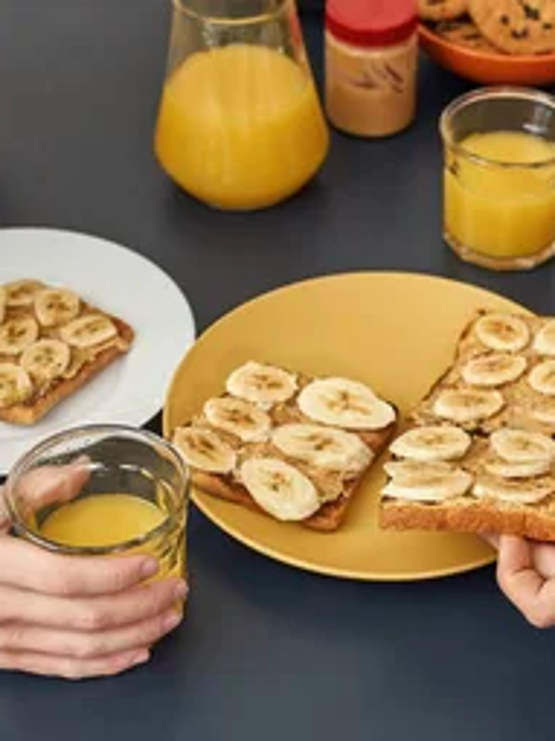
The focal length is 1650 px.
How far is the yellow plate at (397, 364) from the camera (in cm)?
137.5
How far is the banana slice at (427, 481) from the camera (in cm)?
118.1
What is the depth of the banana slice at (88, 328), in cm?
134.2
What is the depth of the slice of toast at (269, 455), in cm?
122.4
